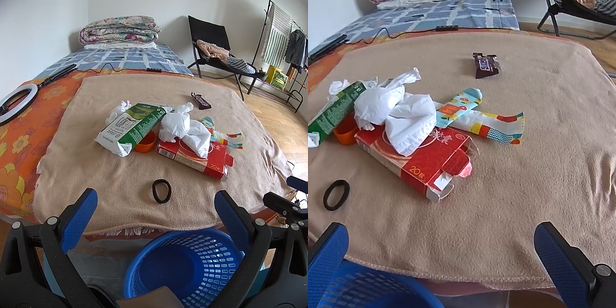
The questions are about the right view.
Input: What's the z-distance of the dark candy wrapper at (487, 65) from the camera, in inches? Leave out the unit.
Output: 14.4
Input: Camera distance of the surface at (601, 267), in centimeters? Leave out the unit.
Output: 6.6
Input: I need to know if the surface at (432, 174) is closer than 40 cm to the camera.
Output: yes
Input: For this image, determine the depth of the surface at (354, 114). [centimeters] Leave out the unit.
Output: 27.2
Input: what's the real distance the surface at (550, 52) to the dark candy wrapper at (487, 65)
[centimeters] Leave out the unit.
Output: 18.1
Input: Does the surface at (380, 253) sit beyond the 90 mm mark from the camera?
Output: yes
